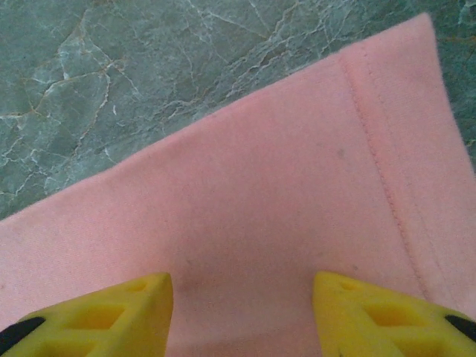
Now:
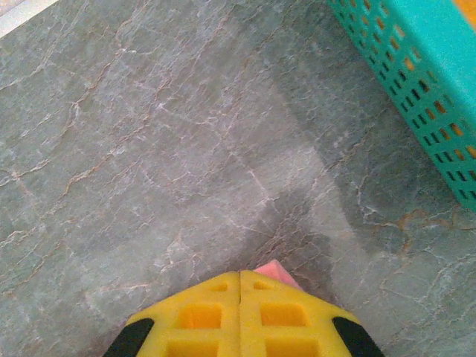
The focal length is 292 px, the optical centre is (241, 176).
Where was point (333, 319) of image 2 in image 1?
on the gripper
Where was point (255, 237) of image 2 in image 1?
[231, 37]
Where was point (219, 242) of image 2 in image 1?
[160, 41]
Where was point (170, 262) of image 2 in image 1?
[64, 77]
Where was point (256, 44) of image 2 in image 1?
out of view
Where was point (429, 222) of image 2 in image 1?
out of view
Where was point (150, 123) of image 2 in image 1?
out of view
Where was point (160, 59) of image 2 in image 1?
out of view
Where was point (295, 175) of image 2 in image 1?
out of view
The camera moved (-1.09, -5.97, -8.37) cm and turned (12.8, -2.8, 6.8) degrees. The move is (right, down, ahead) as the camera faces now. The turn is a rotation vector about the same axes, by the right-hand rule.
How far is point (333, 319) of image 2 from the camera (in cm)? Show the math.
Same point in image 1: it moves with the camera, so can't triangulate
Depth by eye ≈ 6.2 cm
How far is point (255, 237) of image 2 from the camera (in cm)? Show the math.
Same point in image 1: (231, 37)
Lens distortion: small
Corrected for the turn = (231, 37) rotated by (-12.8, 2.8, -6.8) degrees = (234, 112)
Parallax in y = 112 - 237 = -125 px
Pixels from centre = 112 - 176 = -64 px
Depth = (focal length · move down - pixels from centre · move ahead) / parallax = (292 · (-5.97) - (-64) · (-8.37)) / (-125) = (-1743.24 - 535.68) / (-125) = -2278.92 / (-125) = 18.2 cm
